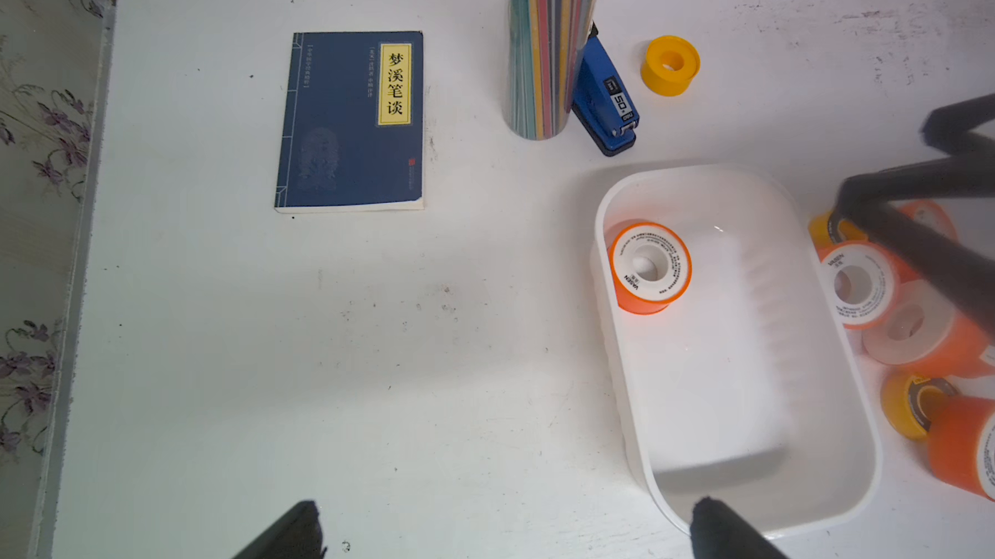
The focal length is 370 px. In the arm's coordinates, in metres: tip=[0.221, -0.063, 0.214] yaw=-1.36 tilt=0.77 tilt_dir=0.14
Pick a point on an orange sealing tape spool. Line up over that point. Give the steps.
Orange sealing tape spool: pixel (647, 252)
Where the gripper would land: (500, 459)
Offset right in the image ≈ 0.123 m
Offset up in the image ≈ 0.155 m
Image right, in the arm's axes = (cos(yaw), sin(yaw)) = (cos(-1.36), sin(-1.36)) = (0.209, -0.978)
Image up, in the arm's axes = (-sin(yaw), cos(yaw)) = (0.978, 0.209)
Move = offset right · image right + offset up · image up = 0.123 · (0.209, -0.978) + 0.155 · (0.978, 0.209) = (0.177, -0.088) m
Target = tip + move = (0.221, -0.063) + (0.177, -0.088) = (0.398, -0.151) m
Length of the move = √(0.177² + (-0.088)²) = 0.198 m
Already lined up (within 0.02 m)? 0.198 ≥ 0.02, so no
